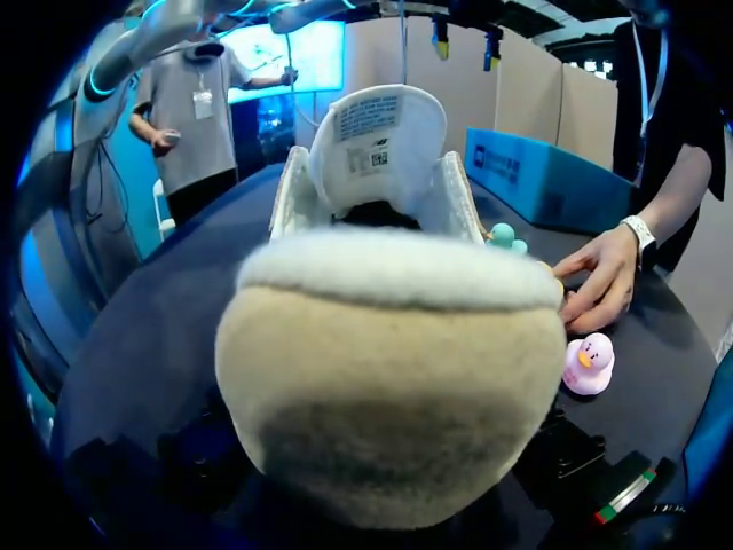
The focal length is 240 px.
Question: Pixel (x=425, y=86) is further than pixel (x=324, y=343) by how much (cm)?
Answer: 125.0

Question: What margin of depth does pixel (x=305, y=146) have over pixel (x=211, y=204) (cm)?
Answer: 132.4

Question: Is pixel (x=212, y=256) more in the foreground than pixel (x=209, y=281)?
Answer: no

